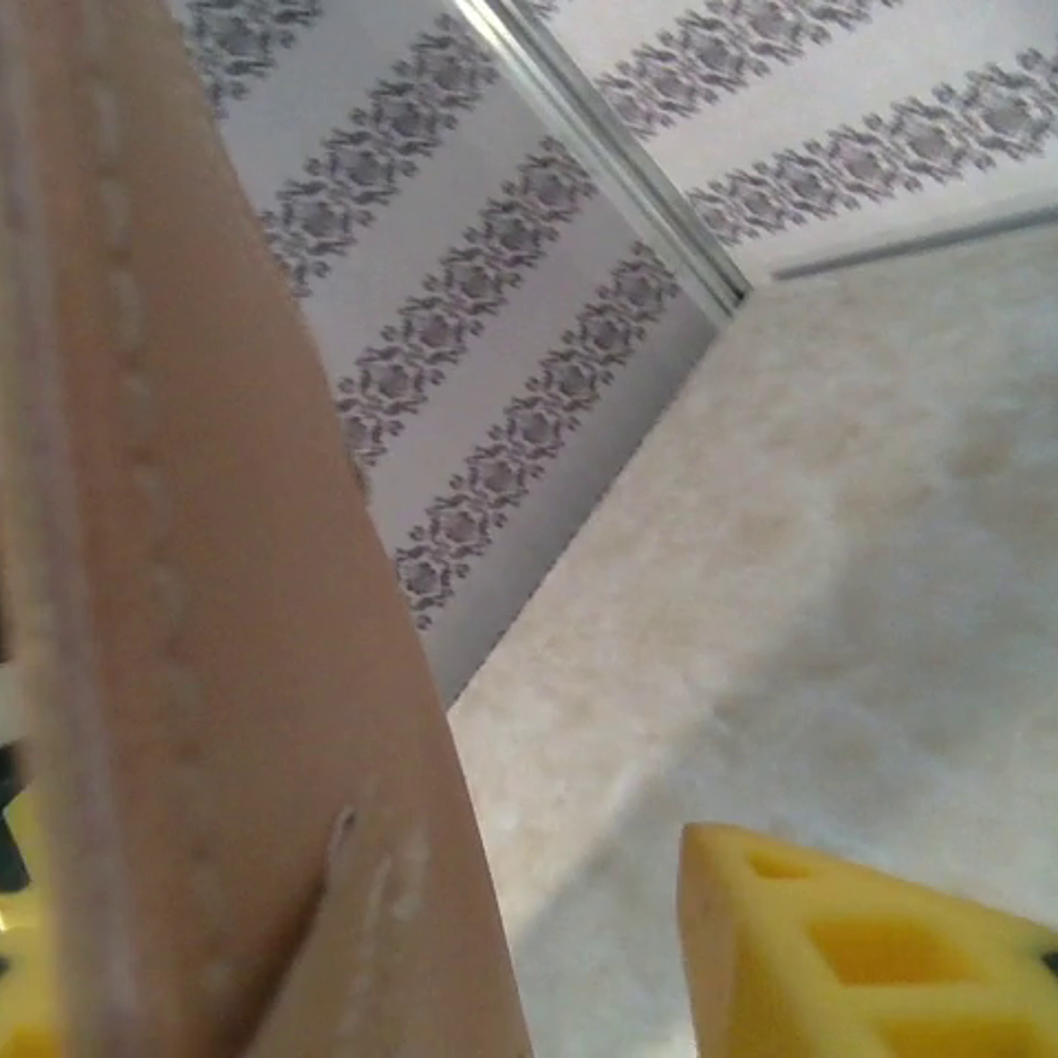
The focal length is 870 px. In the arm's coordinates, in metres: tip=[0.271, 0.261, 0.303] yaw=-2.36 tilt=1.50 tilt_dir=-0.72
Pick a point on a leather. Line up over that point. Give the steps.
Leather: at (267, 880)
Going straight down, the gripper lands: below the image
Error right in the image ≈ 0.001 m
Error up in the image ≈ -0.020 m (measured parallel to the ground, though from here the point appears above the landing spot)
Image right, in the arm's axes = (cos(yaw), sin(yaw)) = (cos(-2.36), sin(-2.36)) = (-0.710, -0.704)
Image up, in the arm's axes = (-sin(yaw), cos(yaw)) = (0.704, -0.710)
Move = error right × image right + error up × image up = 0.001 × (-0.710, -0.704) + (-0.020) × (0.704, -0.710) = (-0.015, 0.013) m
Goal = tip + move = (0.271, 0.261) + (-0.015, 0.013) = (0.256, 0.274) m
Distance to move = √((-0.015)² + 0.013²) = 0.01985 m
Lined up to begin with (within 0.02 m)? 0.01985 < 0.02, so yes
